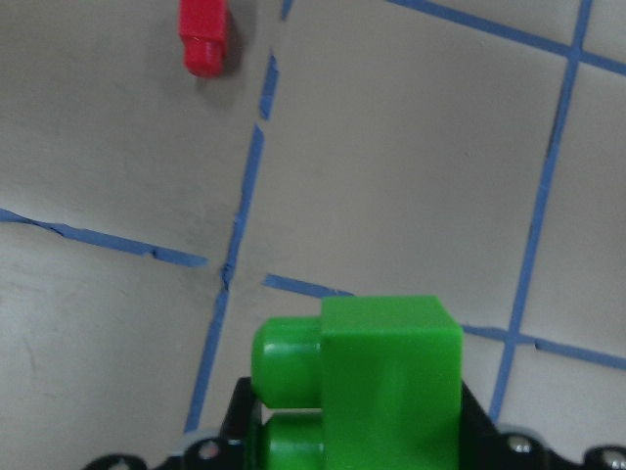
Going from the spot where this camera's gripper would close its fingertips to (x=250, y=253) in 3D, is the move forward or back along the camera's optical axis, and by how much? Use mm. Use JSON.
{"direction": "forward", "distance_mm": 195}

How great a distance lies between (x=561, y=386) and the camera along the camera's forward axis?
38.4 centimetres

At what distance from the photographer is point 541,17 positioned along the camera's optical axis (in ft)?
1.217

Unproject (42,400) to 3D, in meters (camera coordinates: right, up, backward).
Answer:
(-0.207, -0.126, -0.345)

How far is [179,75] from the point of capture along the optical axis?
0.345m

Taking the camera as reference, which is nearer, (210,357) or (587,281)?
(210,357)

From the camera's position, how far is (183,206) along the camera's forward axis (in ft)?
1.145

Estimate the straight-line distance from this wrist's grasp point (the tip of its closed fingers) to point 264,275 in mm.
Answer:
205

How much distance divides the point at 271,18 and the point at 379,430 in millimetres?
318

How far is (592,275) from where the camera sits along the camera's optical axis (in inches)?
15.08

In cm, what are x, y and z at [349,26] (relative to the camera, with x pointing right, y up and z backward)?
(2.7, 16.3, -35.5)

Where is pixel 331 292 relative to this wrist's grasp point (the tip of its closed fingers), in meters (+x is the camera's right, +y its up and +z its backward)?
(0.001, 0.012, -0.201)

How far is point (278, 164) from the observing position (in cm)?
35.5

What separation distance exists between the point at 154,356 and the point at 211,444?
0.864 feet

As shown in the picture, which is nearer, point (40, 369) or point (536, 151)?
point (40, 369)

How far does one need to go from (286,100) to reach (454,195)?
0.506 ft

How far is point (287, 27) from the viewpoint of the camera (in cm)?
35.1

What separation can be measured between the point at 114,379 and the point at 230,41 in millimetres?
274

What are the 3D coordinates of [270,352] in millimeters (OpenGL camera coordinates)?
(-13, -35, -136)

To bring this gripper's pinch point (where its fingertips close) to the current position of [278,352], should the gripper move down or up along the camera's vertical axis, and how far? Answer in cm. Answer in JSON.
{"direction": "up", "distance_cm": 2.3}

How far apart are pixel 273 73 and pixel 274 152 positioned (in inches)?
2.37

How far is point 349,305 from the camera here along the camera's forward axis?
148 millimetres

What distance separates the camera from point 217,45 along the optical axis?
0.322 meters

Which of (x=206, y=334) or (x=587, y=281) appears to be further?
(x=587, y=281)

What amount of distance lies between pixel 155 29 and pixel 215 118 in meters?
0.080
